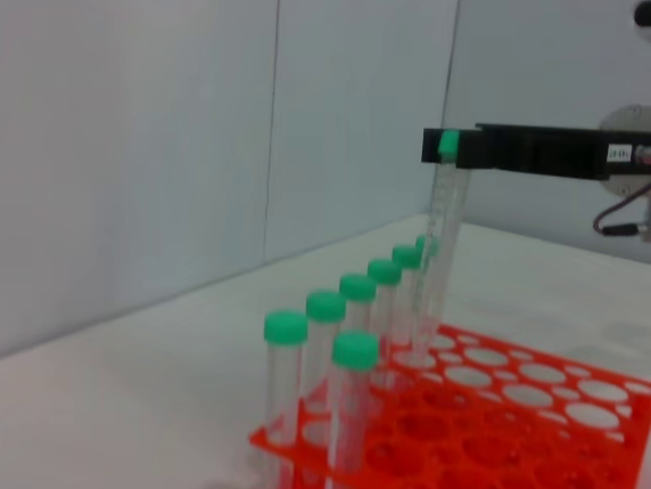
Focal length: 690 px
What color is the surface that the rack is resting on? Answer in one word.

White

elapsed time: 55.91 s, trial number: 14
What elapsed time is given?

The elapsed time is 55.91 s.

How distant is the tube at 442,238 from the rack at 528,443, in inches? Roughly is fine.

A straight line from the rack at 528,443 to the tube at 442,238 would be 6 in long.

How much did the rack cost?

Can't tell from the photo.

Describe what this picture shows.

A black gripper holds a clear tube with a green cap above a red rack with round holes, where several similar capped tubes stand in front of pale walls.

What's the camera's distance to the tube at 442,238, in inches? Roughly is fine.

The range from the camera to the tube at 442,238 is 18 in.

